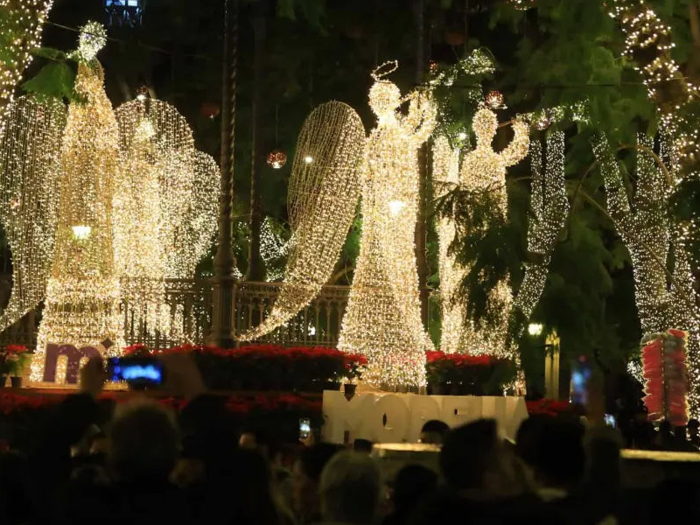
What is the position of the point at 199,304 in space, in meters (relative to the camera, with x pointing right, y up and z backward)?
(-2.34, -0.66, -22.71)

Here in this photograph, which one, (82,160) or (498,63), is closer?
(82,160)

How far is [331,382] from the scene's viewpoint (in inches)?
758

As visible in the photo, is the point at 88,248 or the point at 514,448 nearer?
the point at 514,448

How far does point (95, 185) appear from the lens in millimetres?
21162

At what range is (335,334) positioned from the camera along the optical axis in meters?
24.5

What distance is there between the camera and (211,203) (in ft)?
100

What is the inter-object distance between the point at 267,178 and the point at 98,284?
1493 centimetres

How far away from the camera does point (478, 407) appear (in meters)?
18.8

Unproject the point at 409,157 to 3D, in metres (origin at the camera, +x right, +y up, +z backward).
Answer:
(0.83, 1.48, -20.56)

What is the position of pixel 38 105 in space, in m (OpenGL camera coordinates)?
(-4.70, 2.37, -21.79)

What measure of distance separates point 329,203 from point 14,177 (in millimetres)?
5221

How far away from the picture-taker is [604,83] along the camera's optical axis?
65.6 ft

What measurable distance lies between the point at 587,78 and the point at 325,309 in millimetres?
5868

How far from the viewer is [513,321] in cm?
2233

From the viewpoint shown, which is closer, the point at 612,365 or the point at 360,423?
the point at 360,423

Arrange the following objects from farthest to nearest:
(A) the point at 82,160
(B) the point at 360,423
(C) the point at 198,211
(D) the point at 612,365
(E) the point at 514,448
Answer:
1. (D) the point at 612,365
2. (C) the point at 198,211
3. (A) the point at 82,160
4. (B) the point at 360,423
5. (E) the point at 514,448

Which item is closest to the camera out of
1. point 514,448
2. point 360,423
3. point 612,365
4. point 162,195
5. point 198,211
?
point 514,448

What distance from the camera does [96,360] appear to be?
7983mm

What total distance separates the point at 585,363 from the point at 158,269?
24.5 ft

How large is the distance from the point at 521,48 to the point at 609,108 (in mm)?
3464

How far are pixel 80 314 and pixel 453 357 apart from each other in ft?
18.4

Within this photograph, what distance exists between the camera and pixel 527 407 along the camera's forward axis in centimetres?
1987
